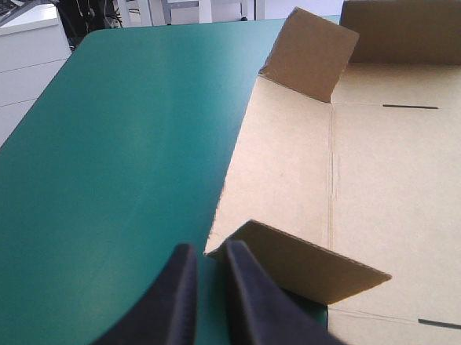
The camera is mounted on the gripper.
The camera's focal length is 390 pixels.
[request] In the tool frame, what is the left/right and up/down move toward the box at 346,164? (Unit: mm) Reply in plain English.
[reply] The sideways and vertical offset from the gripper's axis to the box at 346,164 is 140mm right and 61mm down.
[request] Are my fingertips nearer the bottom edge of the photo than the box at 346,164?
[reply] Yes.
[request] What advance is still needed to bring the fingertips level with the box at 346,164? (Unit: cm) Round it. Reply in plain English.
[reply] The gripper's remaining advance to be level with the box at 346,164 is 26cm.
